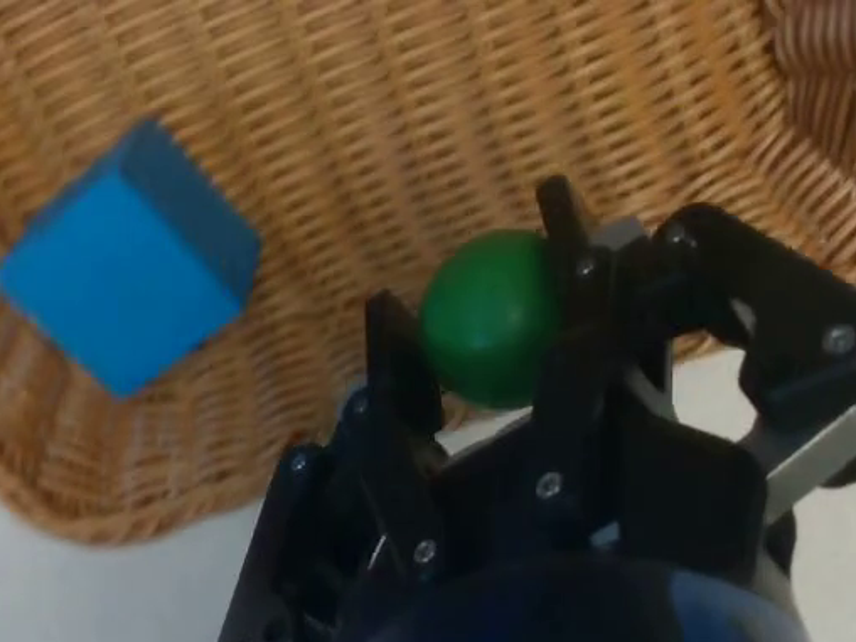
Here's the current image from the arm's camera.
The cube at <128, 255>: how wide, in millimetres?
I'd estimate 68 millimeters.

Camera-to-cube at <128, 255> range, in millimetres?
Maybe 277 millimeters.

